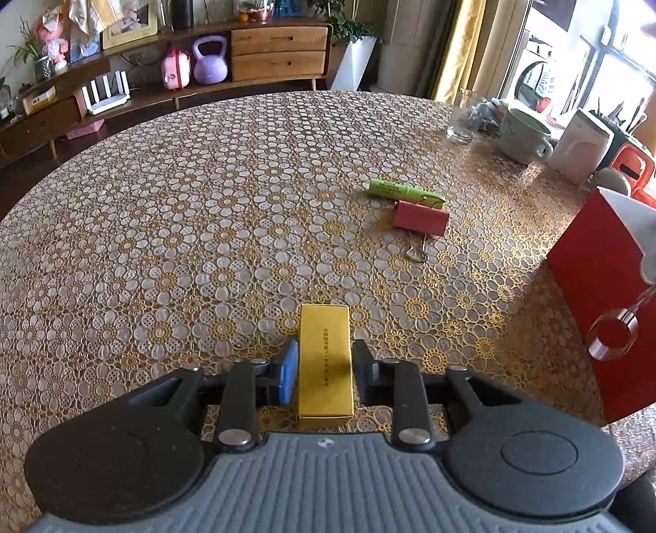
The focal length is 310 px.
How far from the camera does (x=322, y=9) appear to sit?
4.068 feet

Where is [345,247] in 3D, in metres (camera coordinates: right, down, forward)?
(0.017, -0.022, 0.263)

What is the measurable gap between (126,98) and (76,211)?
1.459 m

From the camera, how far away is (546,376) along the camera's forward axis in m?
0.201

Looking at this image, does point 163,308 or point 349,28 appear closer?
point 163,308

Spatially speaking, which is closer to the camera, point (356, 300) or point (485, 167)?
point (356, 300)

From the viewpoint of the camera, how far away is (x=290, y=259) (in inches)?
9.84

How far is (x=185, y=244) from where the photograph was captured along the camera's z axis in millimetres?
249

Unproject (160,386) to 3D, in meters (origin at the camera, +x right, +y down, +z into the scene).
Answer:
(-0.050, 0.035, 0.080)

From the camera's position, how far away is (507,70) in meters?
1.220

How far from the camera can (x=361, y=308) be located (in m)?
0.228

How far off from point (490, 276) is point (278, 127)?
1.058 ft

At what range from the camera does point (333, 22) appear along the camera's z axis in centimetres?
121.7

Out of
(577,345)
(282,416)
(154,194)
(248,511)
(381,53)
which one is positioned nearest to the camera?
(248,511)

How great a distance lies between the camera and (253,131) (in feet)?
1.221

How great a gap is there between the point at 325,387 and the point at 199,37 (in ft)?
5.408

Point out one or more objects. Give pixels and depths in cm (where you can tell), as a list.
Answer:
- gold box [325, 365]: 16.1 cm
- tablecloth [205, 230]: 26.1 cm
- metal ring [612, 334]

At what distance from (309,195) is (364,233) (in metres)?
0.071
